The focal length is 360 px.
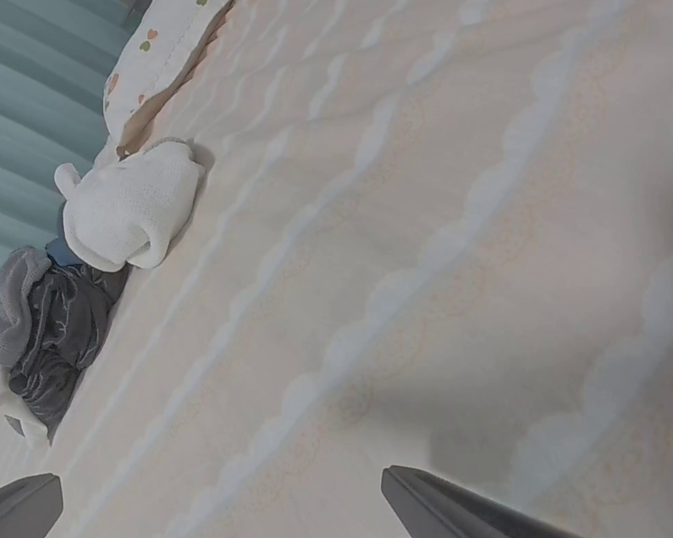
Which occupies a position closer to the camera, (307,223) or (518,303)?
(518,303)

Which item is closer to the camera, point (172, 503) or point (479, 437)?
point (479, 437)

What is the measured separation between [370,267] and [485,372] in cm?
6.6

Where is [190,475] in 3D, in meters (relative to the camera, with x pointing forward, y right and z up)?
(0.173, -0.077, -0.120)

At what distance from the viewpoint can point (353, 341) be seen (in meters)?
0.151

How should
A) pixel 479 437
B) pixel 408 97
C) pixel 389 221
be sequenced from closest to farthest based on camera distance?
pixel 479 437 < pixel 389 221 < pixel 408 97

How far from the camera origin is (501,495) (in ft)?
0.312

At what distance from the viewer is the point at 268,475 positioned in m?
0.144

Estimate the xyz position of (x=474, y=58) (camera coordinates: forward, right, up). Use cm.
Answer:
(17.2, 7.5, 10.3)

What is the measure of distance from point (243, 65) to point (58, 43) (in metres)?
1.286

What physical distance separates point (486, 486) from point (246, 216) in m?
0.209

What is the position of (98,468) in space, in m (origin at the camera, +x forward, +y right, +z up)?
(0.236, -0.198, -0.179)

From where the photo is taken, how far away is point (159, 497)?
179 millimetres

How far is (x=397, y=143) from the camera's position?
183mm

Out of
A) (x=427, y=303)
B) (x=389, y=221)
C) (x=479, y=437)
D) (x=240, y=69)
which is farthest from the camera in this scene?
(x=240, y=69)

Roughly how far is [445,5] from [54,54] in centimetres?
154.5

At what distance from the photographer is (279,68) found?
1.030ft

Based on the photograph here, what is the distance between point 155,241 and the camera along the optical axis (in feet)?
0.967

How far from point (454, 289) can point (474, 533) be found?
8.6 centimetres

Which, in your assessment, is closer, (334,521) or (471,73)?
(334,521)

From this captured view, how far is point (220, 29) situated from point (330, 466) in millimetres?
659

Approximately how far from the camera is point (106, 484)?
0.220m

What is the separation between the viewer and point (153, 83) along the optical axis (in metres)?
0.527
